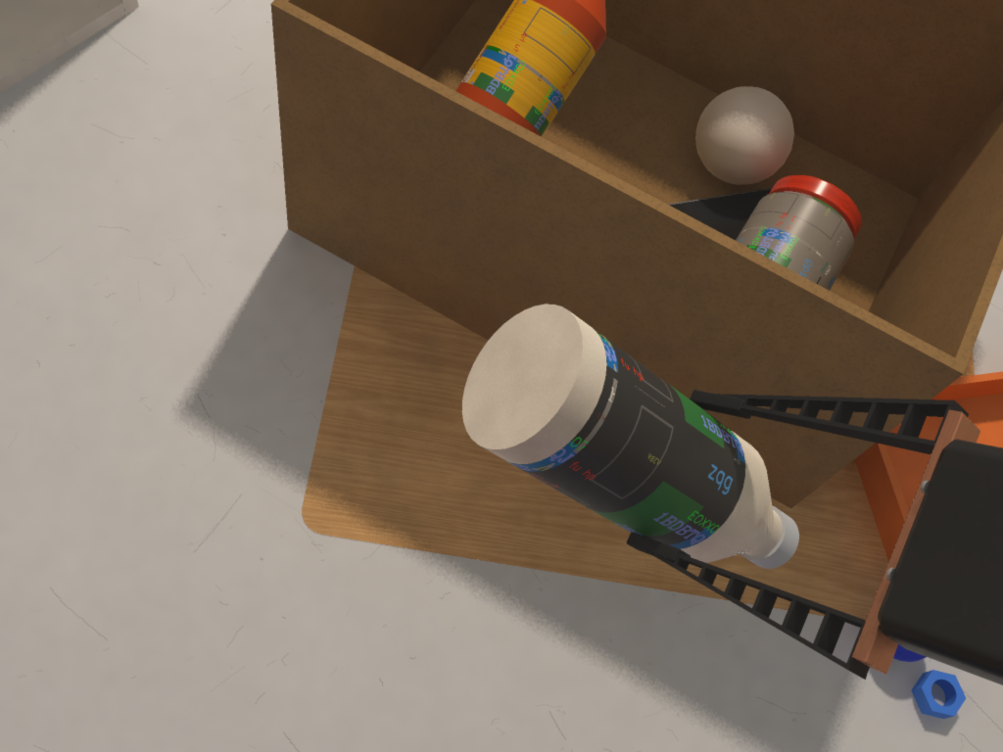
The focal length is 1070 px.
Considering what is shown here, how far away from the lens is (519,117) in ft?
2.171

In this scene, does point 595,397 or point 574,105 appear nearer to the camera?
point 595,397

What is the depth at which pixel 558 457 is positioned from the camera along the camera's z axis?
42.2 cm

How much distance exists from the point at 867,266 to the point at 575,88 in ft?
0.868

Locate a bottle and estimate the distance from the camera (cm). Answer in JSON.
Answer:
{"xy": [621, 441], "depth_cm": 42.8}

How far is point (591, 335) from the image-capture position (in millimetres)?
424

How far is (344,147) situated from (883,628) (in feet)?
1.361

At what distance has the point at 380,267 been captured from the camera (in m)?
0.735

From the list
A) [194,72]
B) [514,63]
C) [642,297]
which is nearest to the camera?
[642,297]

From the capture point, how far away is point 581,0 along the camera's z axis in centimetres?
65.8

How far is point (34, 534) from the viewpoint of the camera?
0.645 meters

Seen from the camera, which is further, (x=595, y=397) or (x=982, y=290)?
(x=982, y=290)

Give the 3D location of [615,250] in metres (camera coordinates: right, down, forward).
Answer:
(0.062, -0.069, 0.583)

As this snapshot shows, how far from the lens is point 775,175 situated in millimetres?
834

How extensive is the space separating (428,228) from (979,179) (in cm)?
35.2

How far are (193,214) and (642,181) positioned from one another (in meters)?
0.332

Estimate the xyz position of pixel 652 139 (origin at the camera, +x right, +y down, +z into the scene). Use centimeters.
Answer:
(11.8, -18.5, 83.2)

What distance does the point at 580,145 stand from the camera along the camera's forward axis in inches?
32.28
